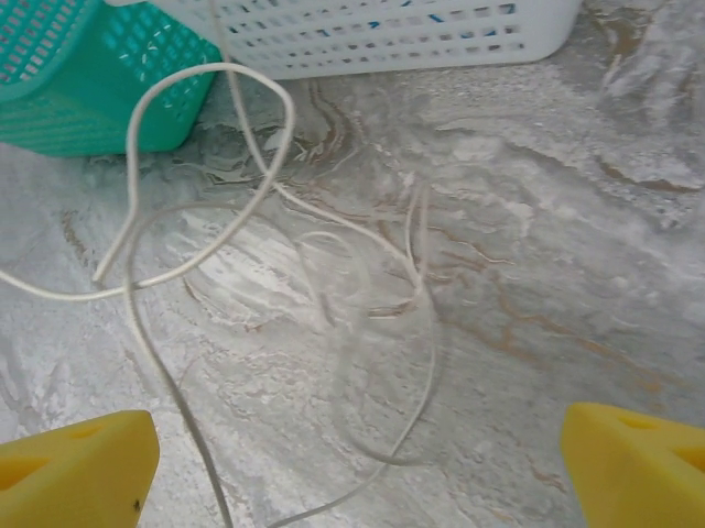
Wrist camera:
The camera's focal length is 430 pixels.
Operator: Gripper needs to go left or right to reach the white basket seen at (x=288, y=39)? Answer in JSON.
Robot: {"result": "left"}
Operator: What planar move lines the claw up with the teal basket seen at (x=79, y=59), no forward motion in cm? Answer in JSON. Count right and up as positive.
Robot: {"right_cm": -14.6, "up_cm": 7.4}
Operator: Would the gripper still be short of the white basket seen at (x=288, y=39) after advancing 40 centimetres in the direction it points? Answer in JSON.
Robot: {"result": false}
